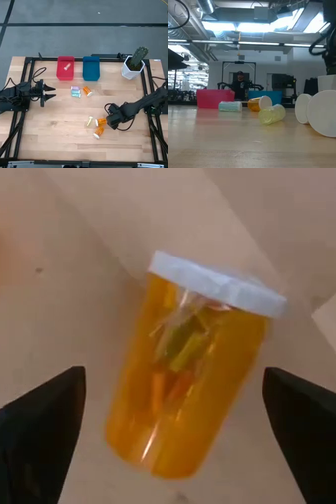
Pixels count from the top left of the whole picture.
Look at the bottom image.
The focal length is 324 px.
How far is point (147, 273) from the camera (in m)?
0.128
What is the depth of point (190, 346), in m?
0.097
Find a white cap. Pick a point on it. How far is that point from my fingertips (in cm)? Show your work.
Where the fingertips would meet: pixel (181, 380), depth ≈ 10.9 cm
White cap: pixel (216, 284), depth ≈ 8.9 cm
Ahead = object depth - fingertip depth = 8.9 - 10.9 = -2.0 cm
Right of the fingertips ≈ 0.8 cm
Down from the fingertips ≈ -3.0 cm
Straight-line distance = sqrt(ahead^2 + right^2 + down^2) = sqrt((-2.0)^2 + 0.8^2 + (-3.0)^2) = 3.7 cm
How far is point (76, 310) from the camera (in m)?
0.128
